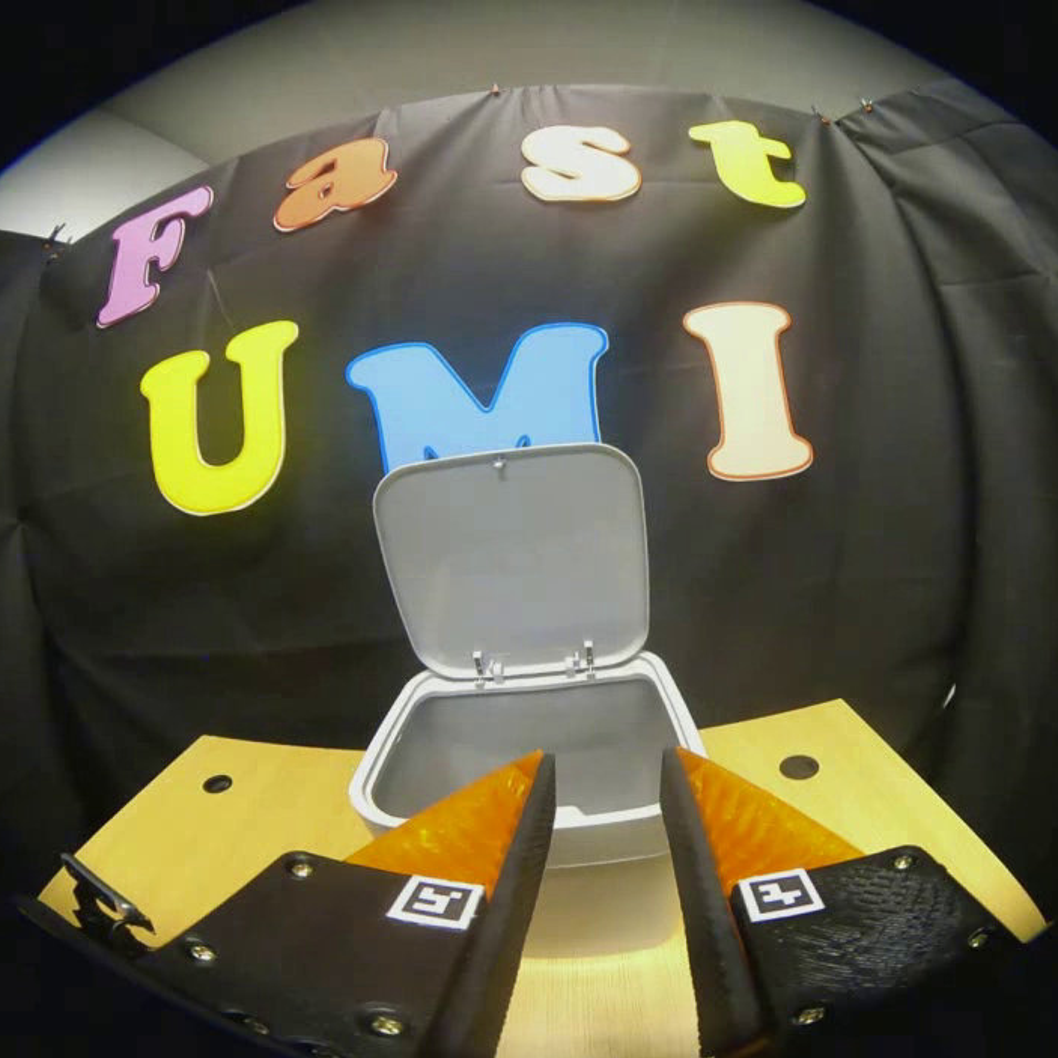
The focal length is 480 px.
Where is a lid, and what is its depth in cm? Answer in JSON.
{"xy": [507, 524], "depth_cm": 33.5}
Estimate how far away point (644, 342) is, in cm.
59.0
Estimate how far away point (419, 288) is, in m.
0.528
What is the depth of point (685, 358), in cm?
60.1
